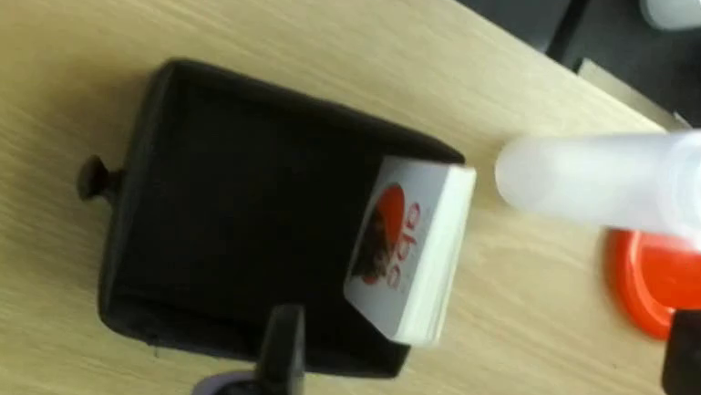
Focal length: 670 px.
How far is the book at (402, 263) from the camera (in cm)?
34.2
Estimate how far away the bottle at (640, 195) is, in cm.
32.8
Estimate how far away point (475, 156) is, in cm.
44.2
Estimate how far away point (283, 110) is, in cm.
38.6
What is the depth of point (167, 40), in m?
0.373
